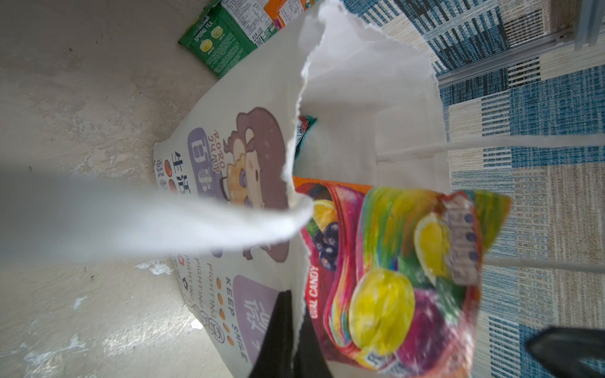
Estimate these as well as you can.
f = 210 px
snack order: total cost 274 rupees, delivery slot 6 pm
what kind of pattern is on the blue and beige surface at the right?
it has a patchwork of woven-looking blocks and streaky lines.
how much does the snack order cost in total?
274 rupees
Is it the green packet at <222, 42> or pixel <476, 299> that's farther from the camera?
green packet at <222, 42>
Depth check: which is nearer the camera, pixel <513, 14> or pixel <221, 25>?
pixel <221, 25>
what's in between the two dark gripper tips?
a colourful candy packet with fruit pictures
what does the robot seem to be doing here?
moving snack packets into or out of a bag
